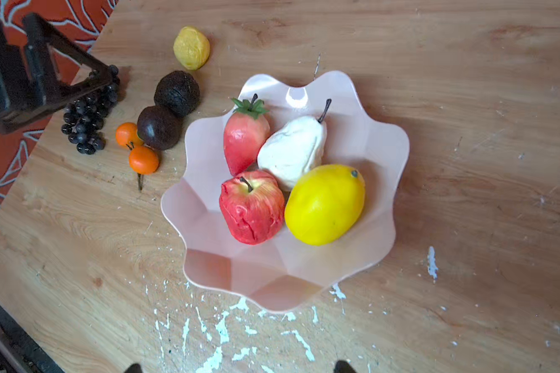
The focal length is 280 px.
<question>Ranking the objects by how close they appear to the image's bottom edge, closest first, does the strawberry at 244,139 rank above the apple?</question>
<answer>no</answer>
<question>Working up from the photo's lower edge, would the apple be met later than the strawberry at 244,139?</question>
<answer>no</answer>
